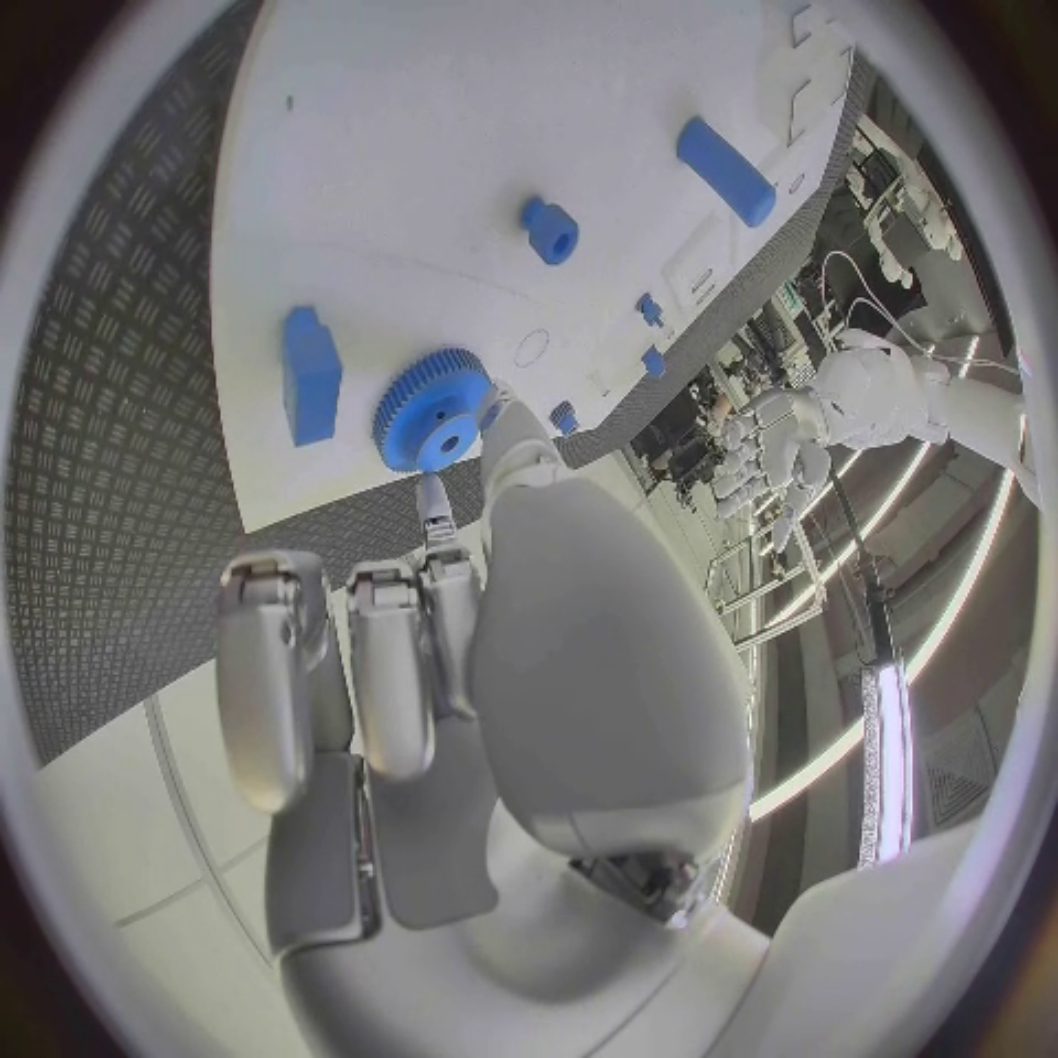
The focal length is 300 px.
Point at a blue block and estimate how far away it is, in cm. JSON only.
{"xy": [309, 358], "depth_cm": 5.5}
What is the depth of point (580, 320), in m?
0.152
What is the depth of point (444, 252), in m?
0.074
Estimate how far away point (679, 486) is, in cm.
164.3
